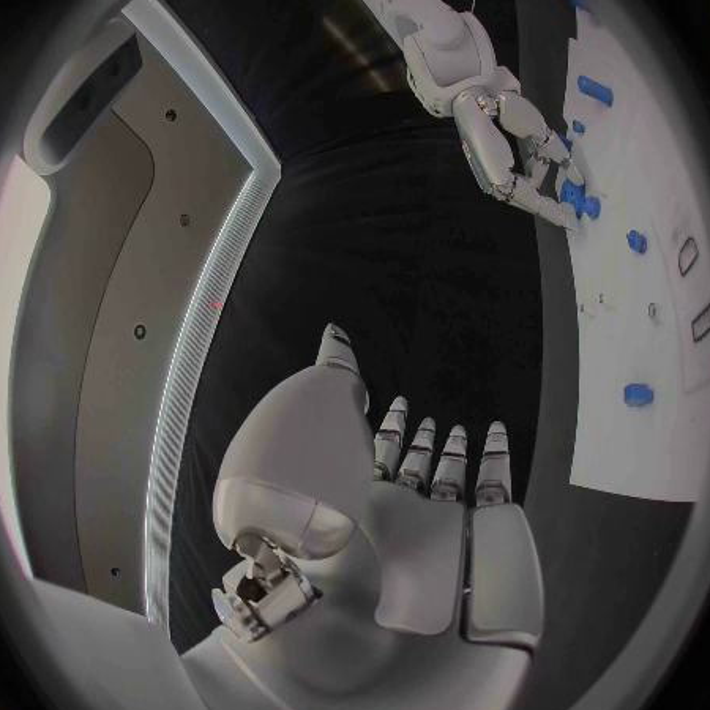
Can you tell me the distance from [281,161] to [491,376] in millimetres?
1895

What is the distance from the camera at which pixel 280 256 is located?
1096 mm

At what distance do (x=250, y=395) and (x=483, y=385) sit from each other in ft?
3.071

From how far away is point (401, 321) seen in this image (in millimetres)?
707

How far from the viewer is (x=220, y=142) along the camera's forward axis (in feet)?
3.328

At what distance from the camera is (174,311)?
100.7 centimetres

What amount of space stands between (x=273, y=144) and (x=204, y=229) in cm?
82.3

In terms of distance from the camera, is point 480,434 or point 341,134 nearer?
point 480,434

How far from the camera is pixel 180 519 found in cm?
95.0

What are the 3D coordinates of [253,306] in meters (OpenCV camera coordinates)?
(-0.552, -0.210, 1.075)

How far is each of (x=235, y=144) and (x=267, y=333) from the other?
48.47 inches

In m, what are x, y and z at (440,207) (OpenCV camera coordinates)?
(0.353, -0.483, 0.759)

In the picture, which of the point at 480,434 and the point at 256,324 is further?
the point at 256,324

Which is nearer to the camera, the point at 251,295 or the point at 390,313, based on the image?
the point at 390,313

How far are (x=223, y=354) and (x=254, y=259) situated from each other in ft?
1.669

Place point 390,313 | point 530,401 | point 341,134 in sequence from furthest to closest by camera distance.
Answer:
point 341,134 > point 390,313 > point 530,401

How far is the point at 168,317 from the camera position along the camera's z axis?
978 millimetres

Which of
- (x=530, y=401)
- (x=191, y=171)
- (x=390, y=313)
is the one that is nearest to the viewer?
(x=530, y=401)

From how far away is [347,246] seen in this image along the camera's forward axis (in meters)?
0.900

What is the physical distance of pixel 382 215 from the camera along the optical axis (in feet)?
2.852

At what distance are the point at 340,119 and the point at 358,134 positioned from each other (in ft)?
0.505

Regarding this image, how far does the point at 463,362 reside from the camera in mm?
591

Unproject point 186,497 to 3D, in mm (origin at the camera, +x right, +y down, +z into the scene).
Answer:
(-1039, 712, 966)
